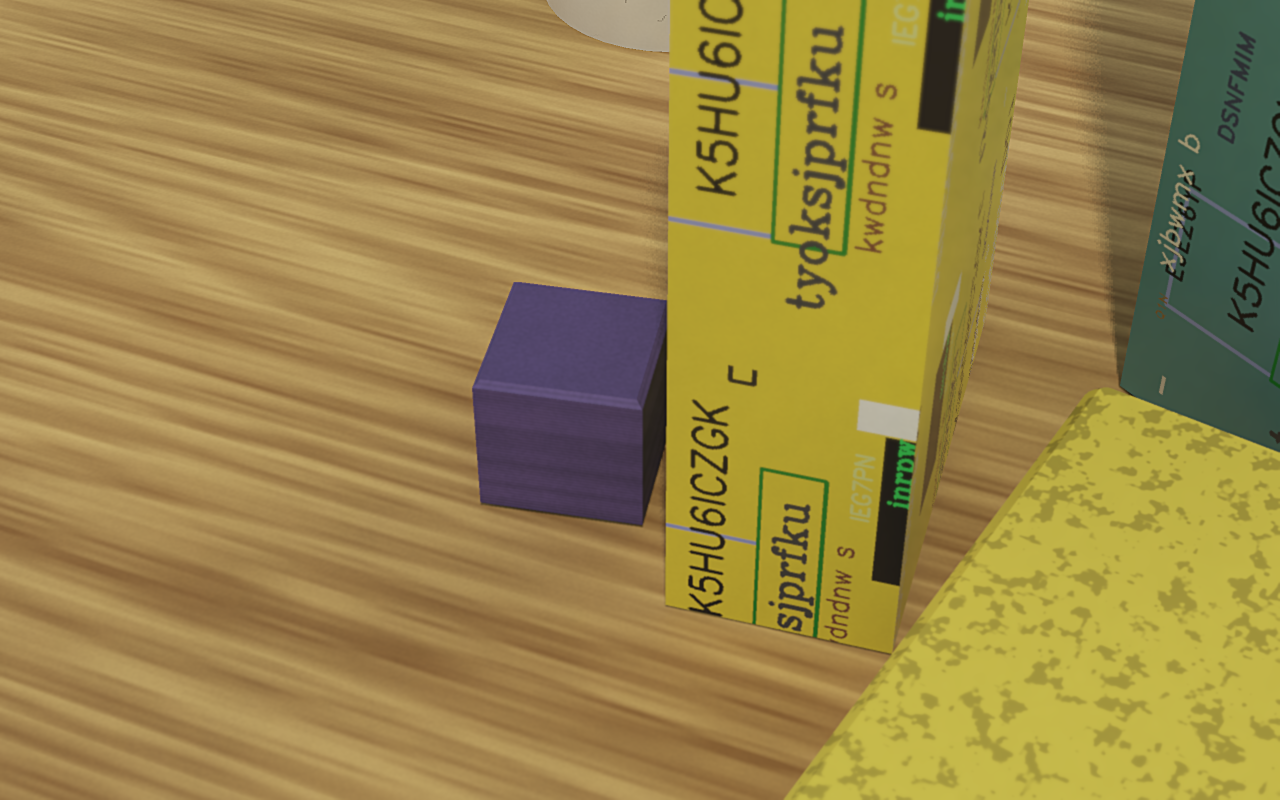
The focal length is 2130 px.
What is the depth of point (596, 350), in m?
0.340
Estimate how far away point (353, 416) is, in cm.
36.9
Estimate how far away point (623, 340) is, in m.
0.342
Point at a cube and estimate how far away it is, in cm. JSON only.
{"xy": [573, 403], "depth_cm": 33.3}
